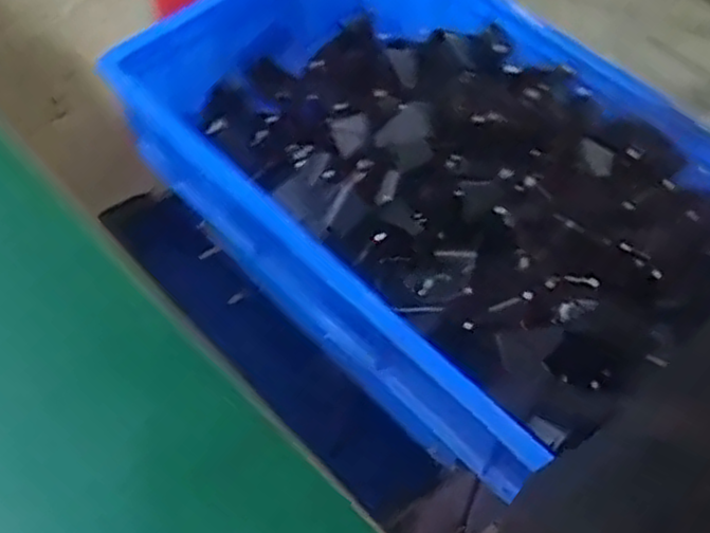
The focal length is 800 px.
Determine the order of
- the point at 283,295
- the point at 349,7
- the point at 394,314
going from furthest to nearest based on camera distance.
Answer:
the point at 349,7, the point at 283,295, the point at 394,314

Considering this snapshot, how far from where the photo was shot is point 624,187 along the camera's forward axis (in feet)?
2.421

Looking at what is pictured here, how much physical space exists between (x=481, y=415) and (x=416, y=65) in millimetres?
399

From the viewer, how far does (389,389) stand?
78.1cm

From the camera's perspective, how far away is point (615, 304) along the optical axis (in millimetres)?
703

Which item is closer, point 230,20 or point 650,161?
point 650,161

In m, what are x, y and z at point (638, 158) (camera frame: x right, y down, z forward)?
(0.284, -0.109, 0.790)

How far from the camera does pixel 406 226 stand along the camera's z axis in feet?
2.283

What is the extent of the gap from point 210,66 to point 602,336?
20.96 inches

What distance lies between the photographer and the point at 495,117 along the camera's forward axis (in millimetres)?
770

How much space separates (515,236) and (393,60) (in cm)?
27.1

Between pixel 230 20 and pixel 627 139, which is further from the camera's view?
pixel 230 20

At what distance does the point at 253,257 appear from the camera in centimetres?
83.4

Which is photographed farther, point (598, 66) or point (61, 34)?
point (61, 34)

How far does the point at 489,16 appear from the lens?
886mm

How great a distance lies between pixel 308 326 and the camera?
86.5 cm

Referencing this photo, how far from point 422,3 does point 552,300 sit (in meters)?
0.429

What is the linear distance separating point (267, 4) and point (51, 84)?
0.829 meters

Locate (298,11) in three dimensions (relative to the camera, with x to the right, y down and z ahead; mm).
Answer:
(-67, -308, 963)

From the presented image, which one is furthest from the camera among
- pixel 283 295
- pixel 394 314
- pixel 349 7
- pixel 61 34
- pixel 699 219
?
pixel 61 34

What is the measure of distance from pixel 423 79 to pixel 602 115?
18.7 centimetres

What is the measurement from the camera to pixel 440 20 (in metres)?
0.932

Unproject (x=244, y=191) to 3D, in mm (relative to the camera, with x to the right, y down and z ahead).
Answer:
(-101, -69, 737)
